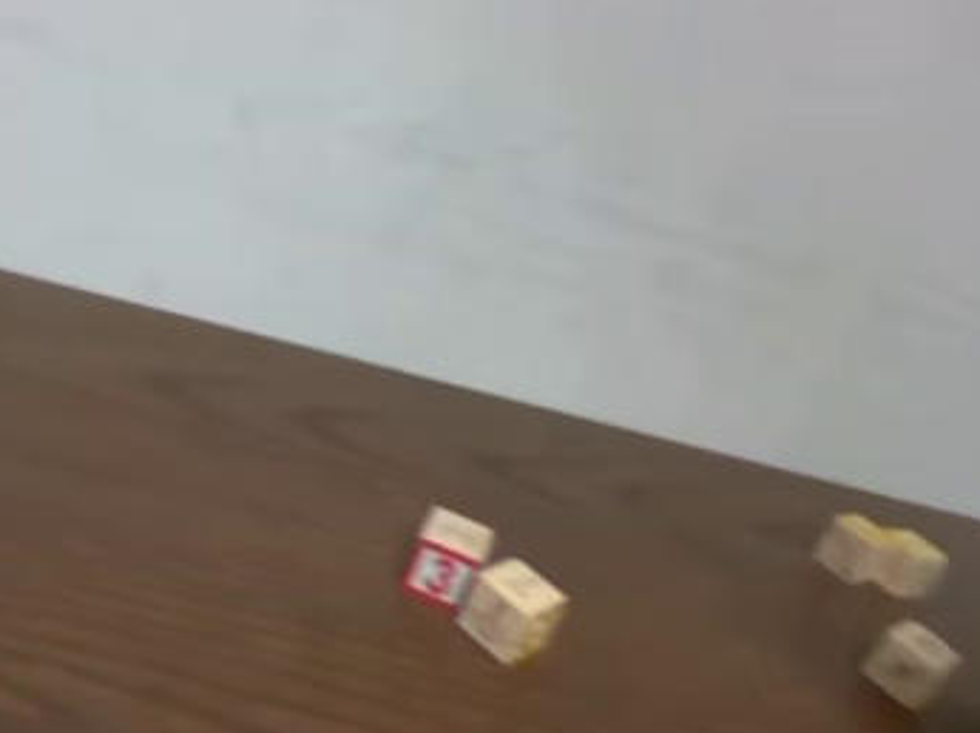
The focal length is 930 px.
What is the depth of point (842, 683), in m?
0.472
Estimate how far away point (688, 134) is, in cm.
55.4
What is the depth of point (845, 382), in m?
0.655
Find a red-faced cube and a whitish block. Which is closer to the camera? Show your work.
Red-faced cube: at (450, 552), depth ≈ 40.7 cm
Whitish block: at (910, 663), depth ≈ 46.4 cm
Depths: 40.7 < 46.4
Closer to the camera: red-faced cube
